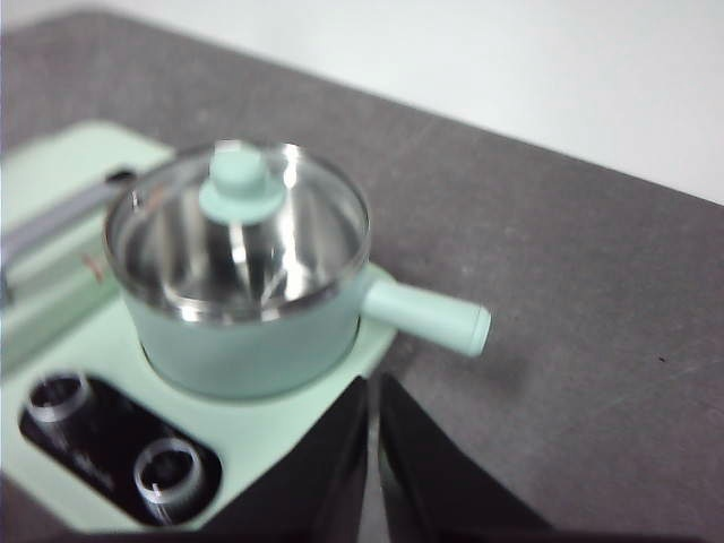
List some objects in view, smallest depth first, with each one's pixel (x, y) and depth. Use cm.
mint green saucepan: [242, 269]; 32.9 cm
mint green toy stove: [63, 312]; 33.9 cm

